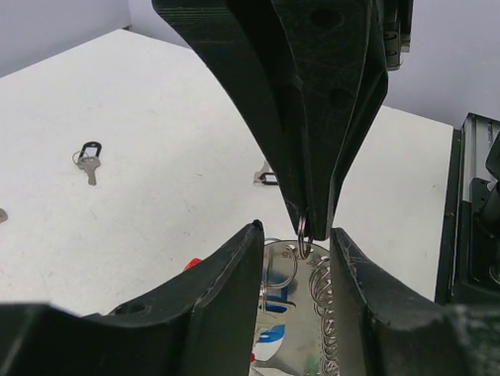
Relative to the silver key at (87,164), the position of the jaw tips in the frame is lower.
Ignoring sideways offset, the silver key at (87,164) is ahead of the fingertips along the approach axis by 9.6 inches.
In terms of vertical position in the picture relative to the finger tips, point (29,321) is further down.
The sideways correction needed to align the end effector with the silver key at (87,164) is 10.7 inches to the left.
